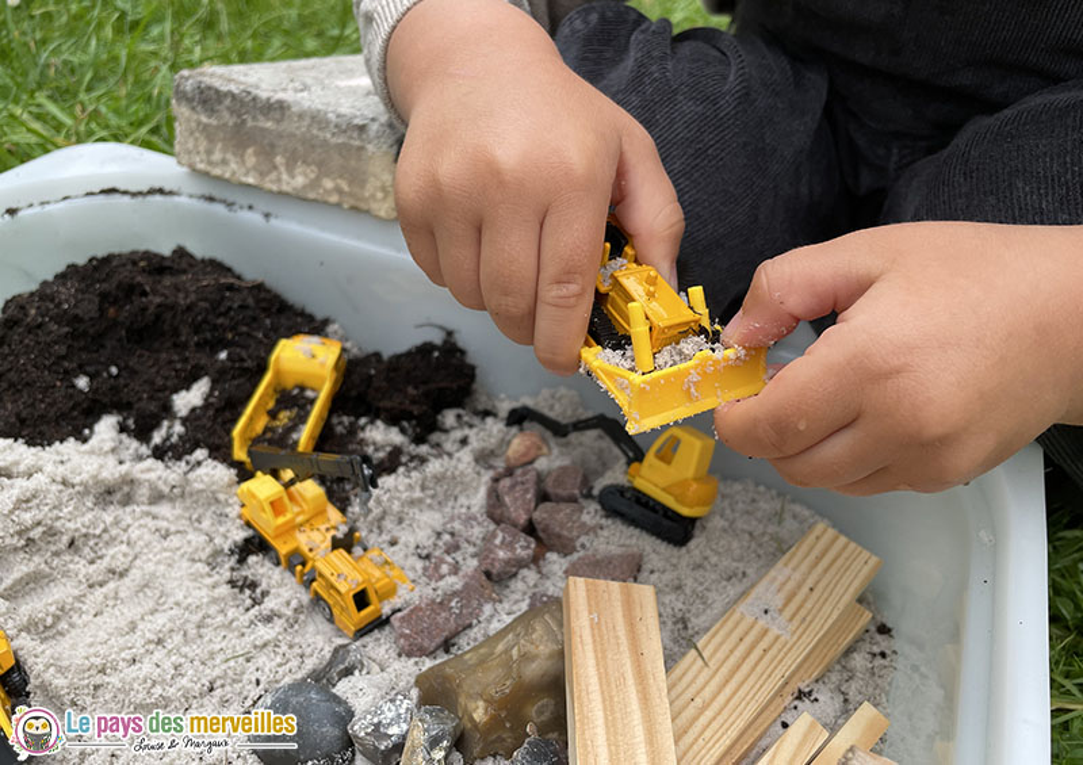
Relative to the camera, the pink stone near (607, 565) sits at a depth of 35.0 cm.
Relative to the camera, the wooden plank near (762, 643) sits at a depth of 32.2 cm.
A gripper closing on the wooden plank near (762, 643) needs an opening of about 2.3 cm.
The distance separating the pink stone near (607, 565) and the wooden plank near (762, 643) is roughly 5.1 cm.
